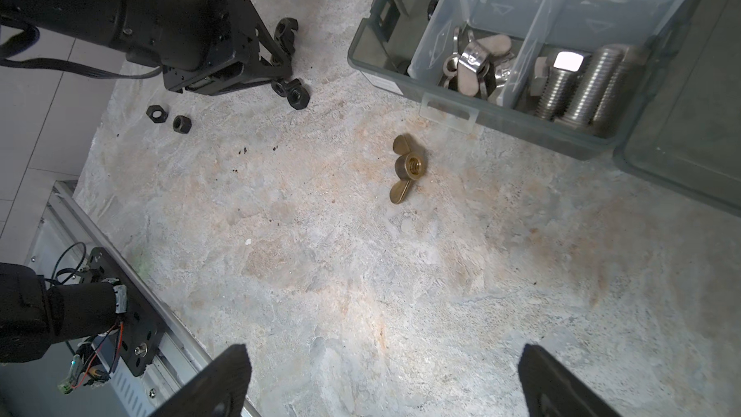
In a copy of this image mirrored top-to-bottom, is the brass wing nut located at (x=411, y=165) to the left or right of the lid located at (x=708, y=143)? Return JSON. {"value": "left"}
Tap the brass wing nut located at (x=411, y=165) on its side nearest the lid. Does it scoot left or right as the camera sees it? Return JSON. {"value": "left"}
